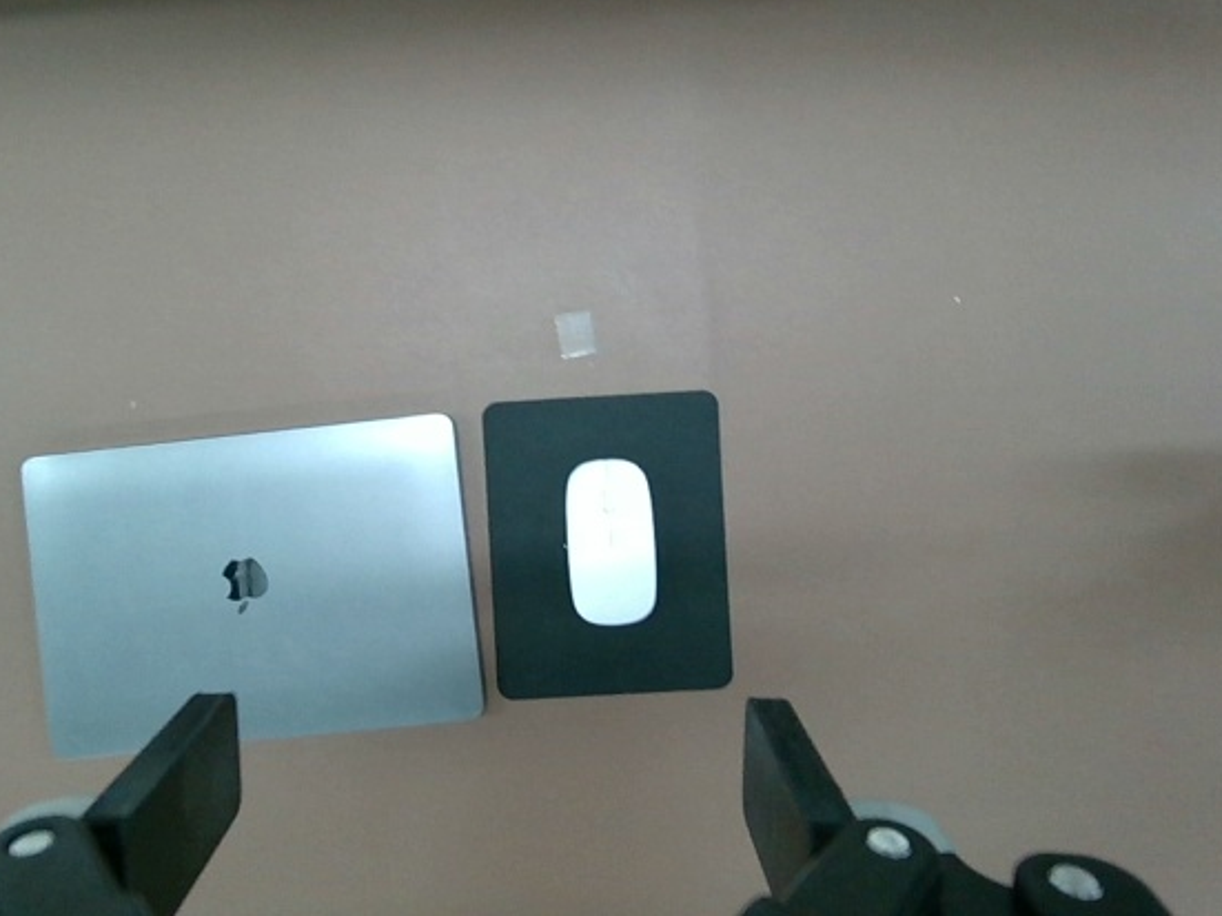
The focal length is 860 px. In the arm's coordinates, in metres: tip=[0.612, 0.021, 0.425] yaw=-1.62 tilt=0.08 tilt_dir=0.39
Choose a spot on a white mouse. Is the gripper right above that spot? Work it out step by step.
White mouse: pixel (608, 493)
Where the gripper would land: (555, 471)
Offset right in the image ~ 0.037 m
Offset up in the image ~ -0.015 m
Image right, in the arm's axes = (cos(yaw), sin(yaw)) = (cos(-1.62), sin(-1.62)) = (-0.049, -0.999)
Image up, in the arm's axes = (-sin(yaw), cos(yaw)) = (0.999, -0.049)
Move = offset right * image right + offset up * image up = 0.037 * (-0.049, -0.999) + (-0.015) * (0.999, -0.049) = (-0.017, -0.036) m
Target = tip + move = (0.612, 0.021) + (-0.017, -0.036) = (0.595, -0.015) m
Distance to move = sqrt((-0.017)**2 + (-0.036)**2) = 0.040 m
Lined up (within 0.02 m)? 0.040 >= 0.02, so no
